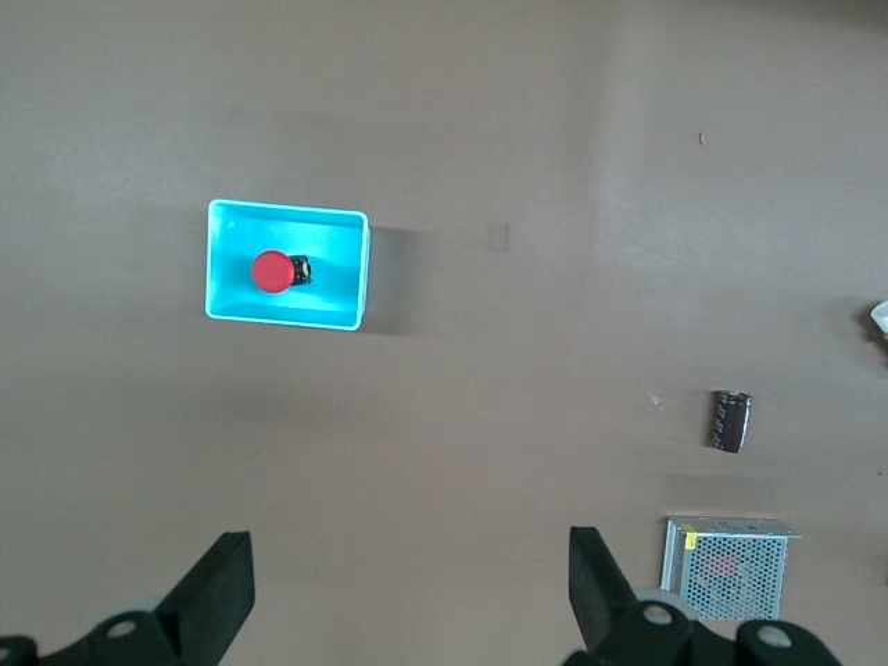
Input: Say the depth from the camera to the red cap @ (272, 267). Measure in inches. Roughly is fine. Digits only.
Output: 19
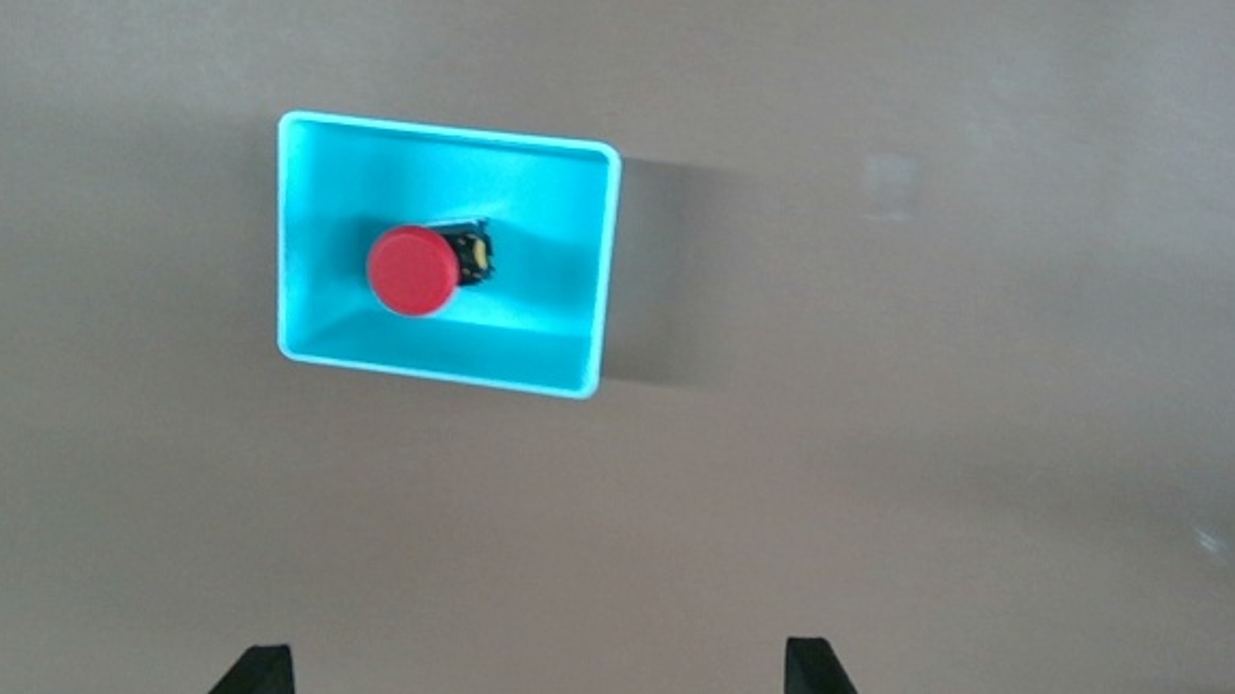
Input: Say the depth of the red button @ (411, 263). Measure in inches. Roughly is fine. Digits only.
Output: 13
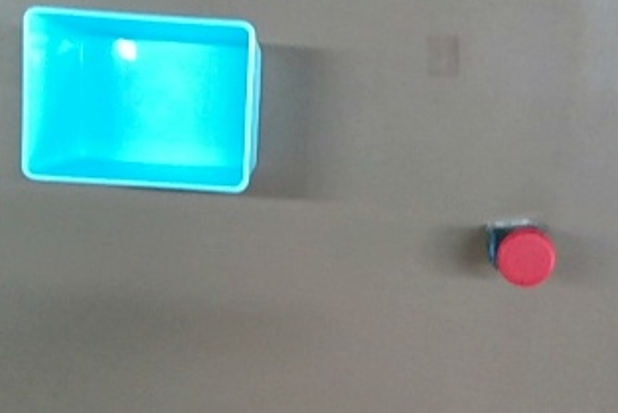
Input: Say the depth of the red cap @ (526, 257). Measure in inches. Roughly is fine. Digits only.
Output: 20
